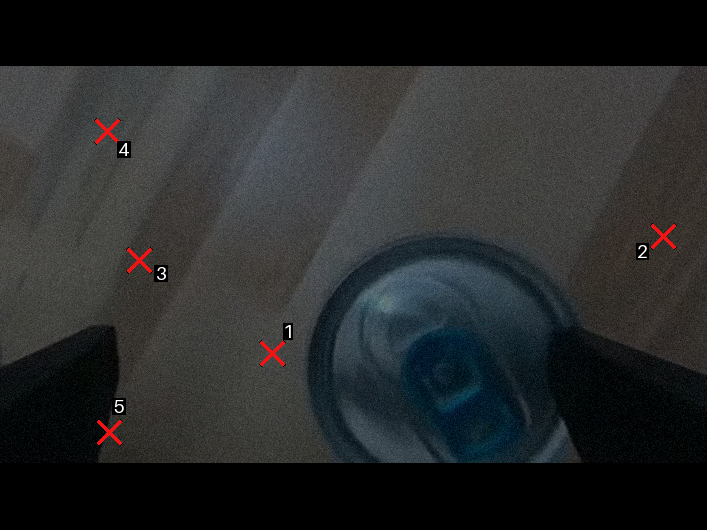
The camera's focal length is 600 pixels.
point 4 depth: 24.6 centimeters
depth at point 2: 23.7 centimeters
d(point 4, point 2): 22.6 centimeters
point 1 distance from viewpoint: 24.8 centimeters
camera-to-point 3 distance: 24.9 centimeters
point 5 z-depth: 25.4 centimeters
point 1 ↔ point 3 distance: 7.0 centimeters
